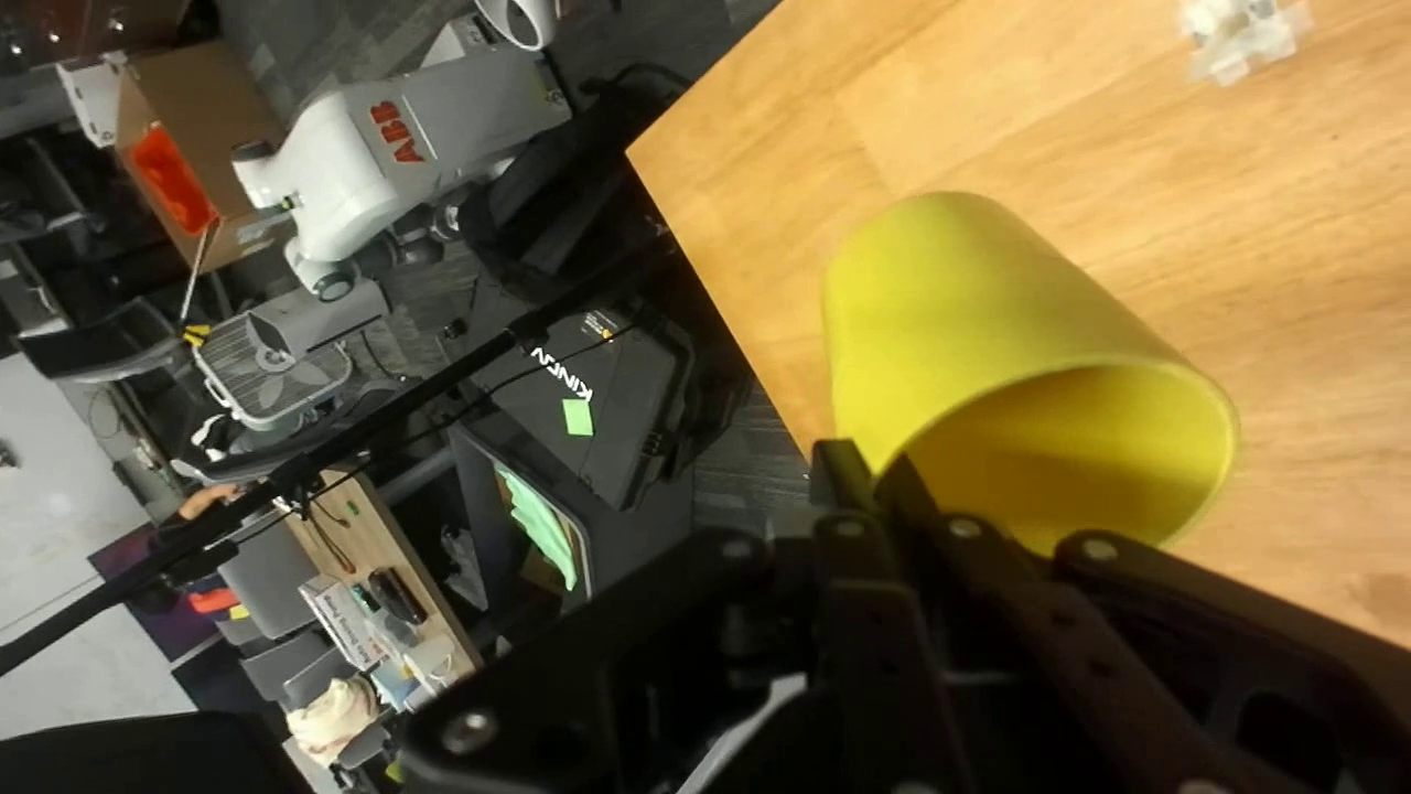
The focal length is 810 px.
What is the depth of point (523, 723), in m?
0.087
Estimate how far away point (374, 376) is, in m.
3.839
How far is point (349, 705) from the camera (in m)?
3.087
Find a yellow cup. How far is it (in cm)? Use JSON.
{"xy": [1006, 382], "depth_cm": 13.8}
